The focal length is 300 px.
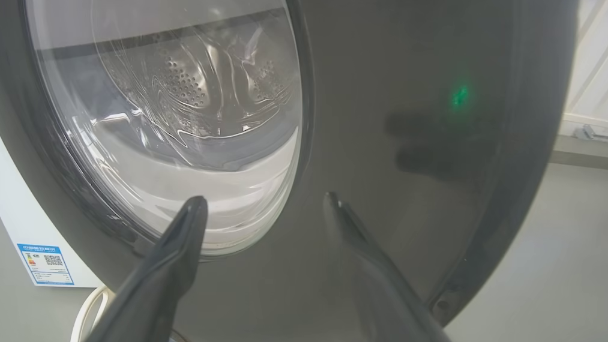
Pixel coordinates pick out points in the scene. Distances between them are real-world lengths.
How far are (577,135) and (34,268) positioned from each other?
2.156 meters

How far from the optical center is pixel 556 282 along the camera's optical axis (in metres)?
0.807

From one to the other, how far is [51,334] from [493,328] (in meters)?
0.828

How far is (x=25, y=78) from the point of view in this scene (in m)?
0.266

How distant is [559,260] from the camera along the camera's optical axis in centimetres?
88.5

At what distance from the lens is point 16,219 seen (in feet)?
1.269

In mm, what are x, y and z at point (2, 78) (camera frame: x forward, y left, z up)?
(258, 311, 94)

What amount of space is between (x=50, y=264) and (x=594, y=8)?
1.887 m

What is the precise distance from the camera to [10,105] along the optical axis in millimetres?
271

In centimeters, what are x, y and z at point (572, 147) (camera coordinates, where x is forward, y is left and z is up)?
(146.0, -126.1, 11.0)

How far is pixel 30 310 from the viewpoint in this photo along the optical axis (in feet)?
1.512

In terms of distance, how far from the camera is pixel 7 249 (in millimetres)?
532

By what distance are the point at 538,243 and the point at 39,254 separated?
122.2 centimetres

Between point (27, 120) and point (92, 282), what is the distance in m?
0.337

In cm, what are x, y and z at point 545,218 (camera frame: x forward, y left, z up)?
(105.7, -81.0, -15.7)

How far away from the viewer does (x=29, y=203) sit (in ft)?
1.232

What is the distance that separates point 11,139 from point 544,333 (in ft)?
3.250

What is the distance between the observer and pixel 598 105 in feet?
4.708
